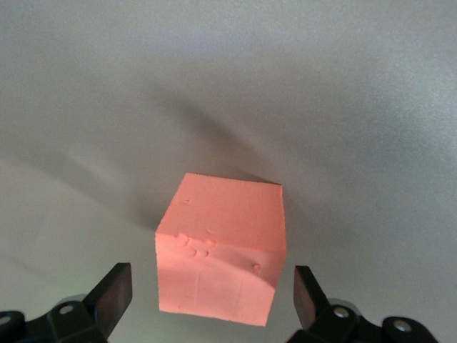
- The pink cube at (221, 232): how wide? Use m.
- 0.062m
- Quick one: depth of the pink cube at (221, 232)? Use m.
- 0.136m
